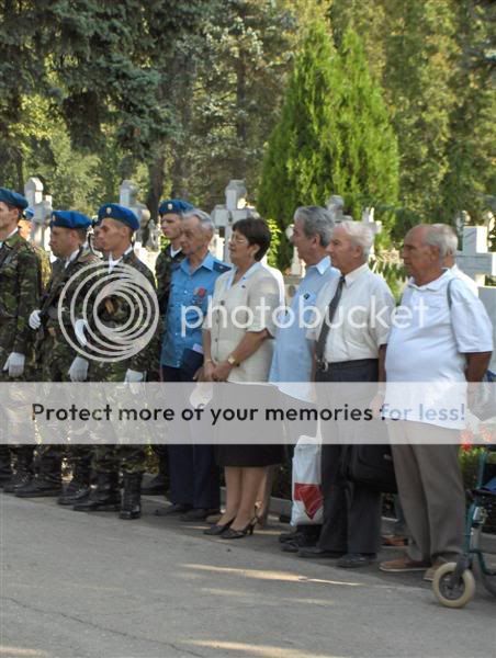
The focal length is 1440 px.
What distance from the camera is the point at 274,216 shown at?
101 feet

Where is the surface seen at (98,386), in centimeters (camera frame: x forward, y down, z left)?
(986, 39, 102)

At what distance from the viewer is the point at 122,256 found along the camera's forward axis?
9805mm

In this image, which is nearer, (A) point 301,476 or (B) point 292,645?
(B) point 292,645

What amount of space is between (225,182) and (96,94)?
3019cm

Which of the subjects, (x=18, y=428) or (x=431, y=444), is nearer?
(x=431, y=444)

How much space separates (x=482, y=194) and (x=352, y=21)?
4011 cm

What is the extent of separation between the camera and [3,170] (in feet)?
98.0

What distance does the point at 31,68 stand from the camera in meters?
18.0

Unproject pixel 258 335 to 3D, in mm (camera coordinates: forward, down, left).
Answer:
(9102, 38, -66)

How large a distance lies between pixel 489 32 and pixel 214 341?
3372 mm

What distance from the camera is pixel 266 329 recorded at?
911 centimetres

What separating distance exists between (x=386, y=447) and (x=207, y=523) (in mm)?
2014

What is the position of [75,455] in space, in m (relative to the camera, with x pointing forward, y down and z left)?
(10.27, 0.90, 1.23)

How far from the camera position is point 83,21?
16859 millimetres

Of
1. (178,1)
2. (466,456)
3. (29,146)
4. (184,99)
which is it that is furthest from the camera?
(184,99)

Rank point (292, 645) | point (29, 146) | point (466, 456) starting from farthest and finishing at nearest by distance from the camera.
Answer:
point (29, 146)
point (466, 456)
point (292, 645)

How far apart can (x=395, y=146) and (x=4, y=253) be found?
23169mm

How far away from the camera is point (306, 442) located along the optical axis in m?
8.66

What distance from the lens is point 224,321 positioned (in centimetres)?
923

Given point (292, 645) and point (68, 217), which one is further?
point (68, 217)

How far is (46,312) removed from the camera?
1030cm

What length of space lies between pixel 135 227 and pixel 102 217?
244 mm
